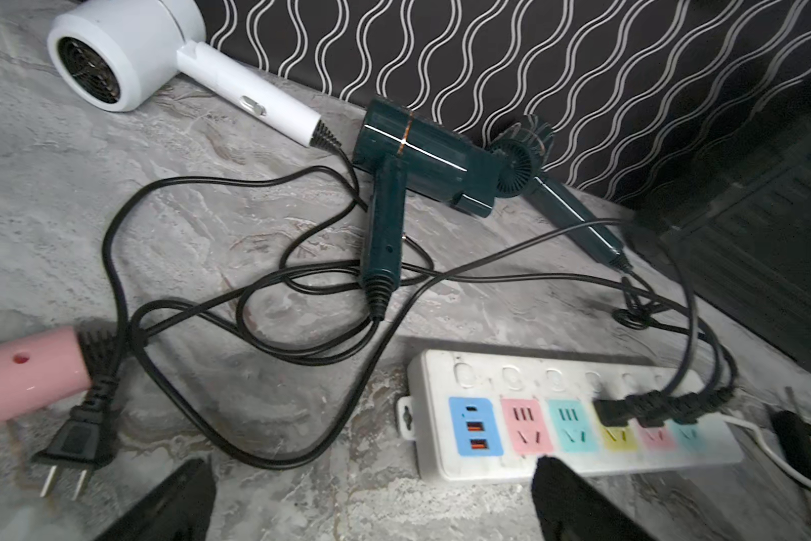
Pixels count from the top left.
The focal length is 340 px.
Suppose the white power strip and the black plug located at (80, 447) swapped spots. In the image, which side of the white power strip would the black plug then be on: right or left?
right
Would you be wrong to say the black plug is in neither the centre nor the right of the picture?
no
